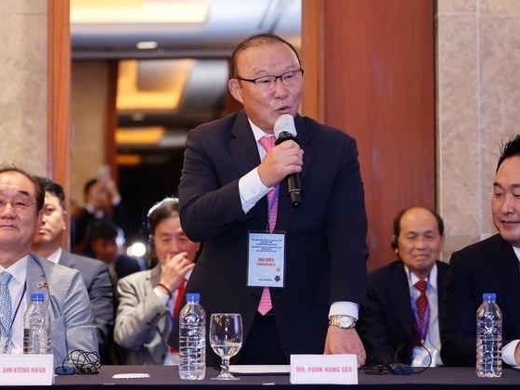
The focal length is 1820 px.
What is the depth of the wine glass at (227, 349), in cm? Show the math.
Edges: (226, 312), (226, 380)
Real span ≈ 16.9 cm
Span in pixels = 380 − 312 = 68 px
Distance from the camera = focal length × real span / span in pixels = 1820 × 16.9 / 68 = 452.3 cm
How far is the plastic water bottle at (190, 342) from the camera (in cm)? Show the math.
Edges: (192, 293), (192, 380)
Real span ≈ 22.1 cm
Span in pixels = 380 − 293 = 87 px
Distance from the camera = focal length × real span / span in pixels = 1820 × 22.1 / 87 = 462.3 cm
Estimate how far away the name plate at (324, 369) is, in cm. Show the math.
Edges: (290, 369), (358, 369)
Real span ≈ 15.6 cm
Span in pixels = 358 − 290 = 68 px
Distance from the camera = focal length × real span / span in pixels = 1820 × 15.6 / 68 = 417.5 cm
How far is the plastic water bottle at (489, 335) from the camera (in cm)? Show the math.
Edges: (489, 293), (489, 377)
Real span ≈ 22.1 cm
Span in pixels = 377 − 293 = 84 px
Distance from the camera = focal length × real span / span in pixels = 1820 × 22.1 / 84 = 478.8 cm
